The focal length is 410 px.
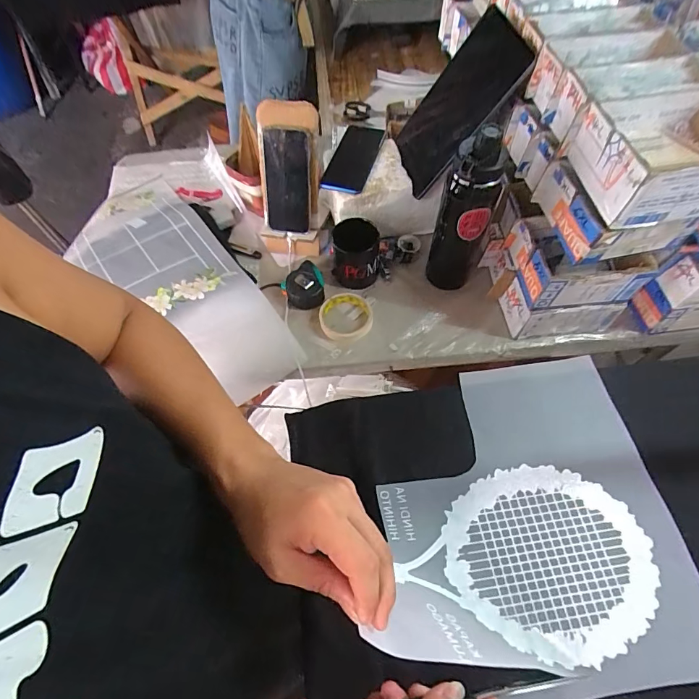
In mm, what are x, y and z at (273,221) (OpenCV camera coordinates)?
(-147, -249, 806)

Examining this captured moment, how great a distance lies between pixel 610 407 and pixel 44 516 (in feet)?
1.827

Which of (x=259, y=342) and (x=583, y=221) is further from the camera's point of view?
(x=259, y=342)

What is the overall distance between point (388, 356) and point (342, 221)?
0.863 feet

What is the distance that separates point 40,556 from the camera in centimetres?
18.6

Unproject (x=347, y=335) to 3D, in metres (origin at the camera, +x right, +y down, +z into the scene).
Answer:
(-0.004, -0.025, 0.725)

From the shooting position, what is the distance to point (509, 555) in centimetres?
43.2

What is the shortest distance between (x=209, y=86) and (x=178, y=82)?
16.4 centimetres

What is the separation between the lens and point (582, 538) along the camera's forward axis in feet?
1.436

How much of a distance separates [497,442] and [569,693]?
0.761 ft

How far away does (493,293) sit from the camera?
742 millimetres

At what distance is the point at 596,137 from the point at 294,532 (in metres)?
0.558

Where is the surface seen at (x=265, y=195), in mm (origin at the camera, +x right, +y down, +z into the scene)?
(-161, -294, 793)

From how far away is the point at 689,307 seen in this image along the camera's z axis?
2.117 feet

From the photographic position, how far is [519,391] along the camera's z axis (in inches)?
20.66

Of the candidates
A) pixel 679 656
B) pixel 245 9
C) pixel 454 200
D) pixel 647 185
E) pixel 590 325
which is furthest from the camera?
pixel 245 9

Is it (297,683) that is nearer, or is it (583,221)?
(297,683)

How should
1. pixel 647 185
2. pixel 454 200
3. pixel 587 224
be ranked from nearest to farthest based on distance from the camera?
pixel 647 185
pixel 587 224
pixel 454 200

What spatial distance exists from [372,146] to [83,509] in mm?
850

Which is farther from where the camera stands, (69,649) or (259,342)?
(259,342)

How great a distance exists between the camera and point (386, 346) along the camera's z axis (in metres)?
0.723

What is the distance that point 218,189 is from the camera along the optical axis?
930mm

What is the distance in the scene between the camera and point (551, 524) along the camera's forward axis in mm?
444
